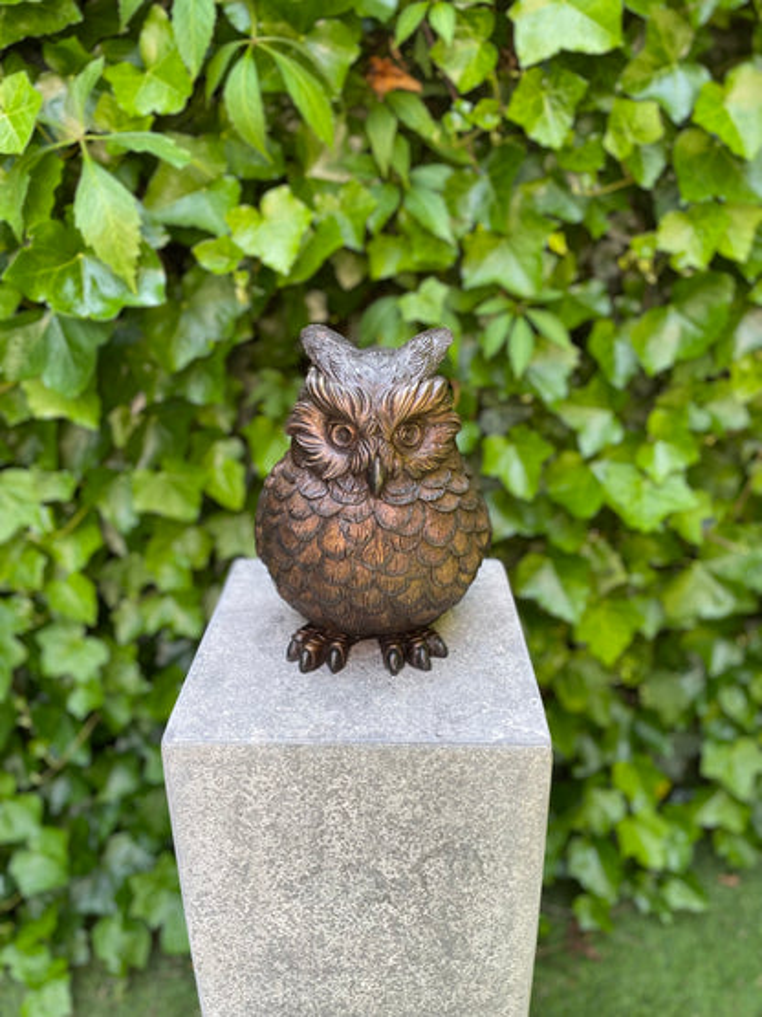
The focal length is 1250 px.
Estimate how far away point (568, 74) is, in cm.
113.4
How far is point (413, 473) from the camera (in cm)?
85.9
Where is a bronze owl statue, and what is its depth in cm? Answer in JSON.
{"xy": [370, 504], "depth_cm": 85.7}
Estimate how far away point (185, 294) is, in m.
1.161
